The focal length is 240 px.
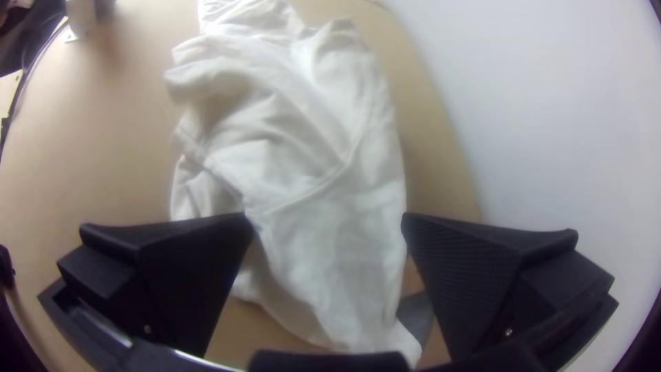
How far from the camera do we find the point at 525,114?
0.43 m

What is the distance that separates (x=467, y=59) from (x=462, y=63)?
20 millimetres

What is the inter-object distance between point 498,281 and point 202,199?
17.3 cm

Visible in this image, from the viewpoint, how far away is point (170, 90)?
194 mm

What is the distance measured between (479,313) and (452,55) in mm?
753

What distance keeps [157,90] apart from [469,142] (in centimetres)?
68.7

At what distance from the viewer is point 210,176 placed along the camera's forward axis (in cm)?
15.4

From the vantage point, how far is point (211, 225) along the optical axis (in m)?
0.07

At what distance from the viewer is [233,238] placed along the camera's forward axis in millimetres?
85

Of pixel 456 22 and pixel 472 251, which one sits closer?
pixel 472 251

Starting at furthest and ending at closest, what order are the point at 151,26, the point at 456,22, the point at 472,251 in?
the point at 456,22
the point at 151,26
the point at 472,251

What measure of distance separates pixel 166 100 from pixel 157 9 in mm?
176

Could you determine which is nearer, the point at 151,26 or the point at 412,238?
the point at 412,238

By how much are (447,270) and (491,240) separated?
0.084 feet

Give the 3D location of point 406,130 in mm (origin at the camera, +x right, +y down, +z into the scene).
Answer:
(119, -43, 358)

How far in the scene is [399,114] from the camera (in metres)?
0.37

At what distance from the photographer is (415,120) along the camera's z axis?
384mm

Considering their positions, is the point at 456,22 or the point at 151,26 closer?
the point at 151,26

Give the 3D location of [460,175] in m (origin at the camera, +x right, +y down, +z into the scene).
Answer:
(0.243, 0.033, 0.397)

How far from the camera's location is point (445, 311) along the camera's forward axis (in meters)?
0.07

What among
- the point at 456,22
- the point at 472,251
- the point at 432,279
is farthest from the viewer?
the point at 456,22

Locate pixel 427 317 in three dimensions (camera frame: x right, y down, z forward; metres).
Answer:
(0.125, 0.206, 0.236)

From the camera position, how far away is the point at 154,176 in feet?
0.53
